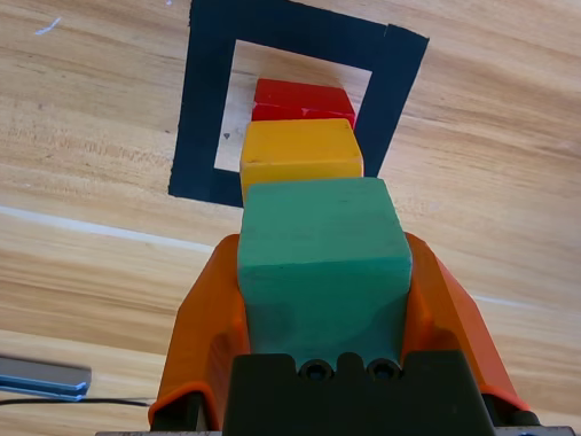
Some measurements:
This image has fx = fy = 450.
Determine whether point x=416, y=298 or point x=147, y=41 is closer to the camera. Point x=416, y=298 sits closer.
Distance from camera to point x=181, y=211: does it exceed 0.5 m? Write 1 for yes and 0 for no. 0
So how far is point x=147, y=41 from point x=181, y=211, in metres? Looks like 0.085 m.
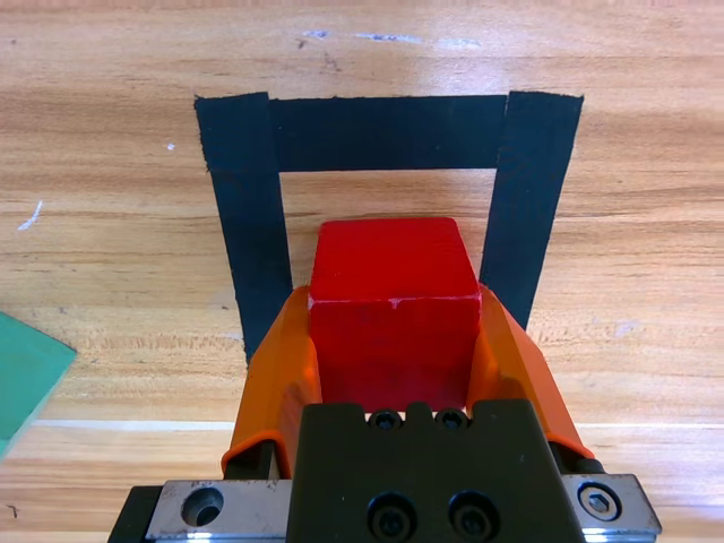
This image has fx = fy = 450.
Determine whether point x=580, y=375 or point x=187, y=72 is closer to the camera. Point x=187, y=72 sits closer.
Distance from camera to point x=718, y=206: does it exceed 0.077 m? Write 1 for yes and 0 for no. 1
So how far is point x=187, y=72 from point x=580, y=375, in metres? Looks like 0.168 m.
